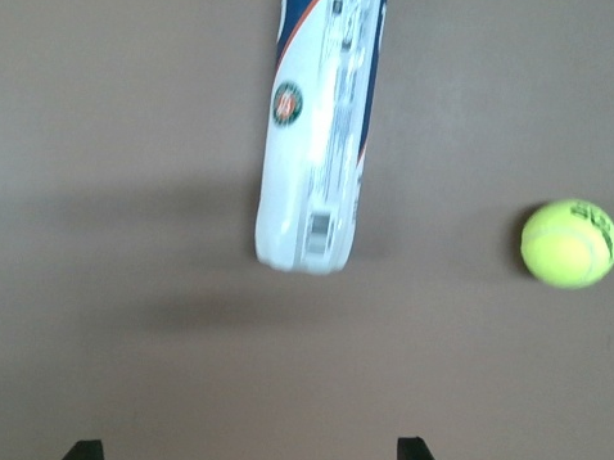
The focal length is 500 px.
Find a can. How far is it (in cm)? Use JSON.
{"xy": [334, 3], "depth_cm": 32.3}
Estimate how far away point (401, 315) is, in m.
0.435
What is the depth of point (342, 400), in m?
0.453
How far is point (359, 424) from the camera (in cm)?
45.8
